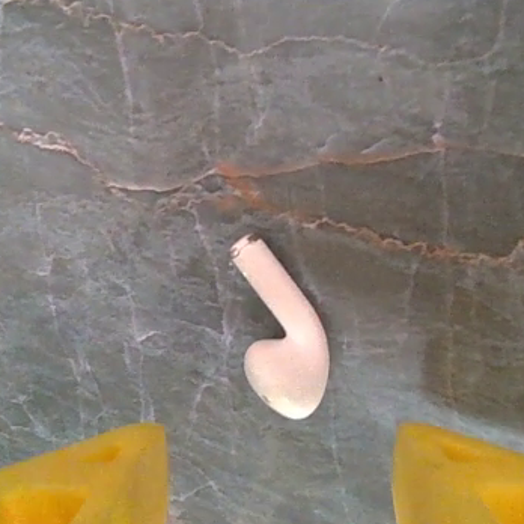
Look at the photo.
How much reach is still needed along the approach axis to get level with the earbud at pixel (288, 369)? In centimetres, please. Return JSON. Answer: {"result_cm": 1.8}
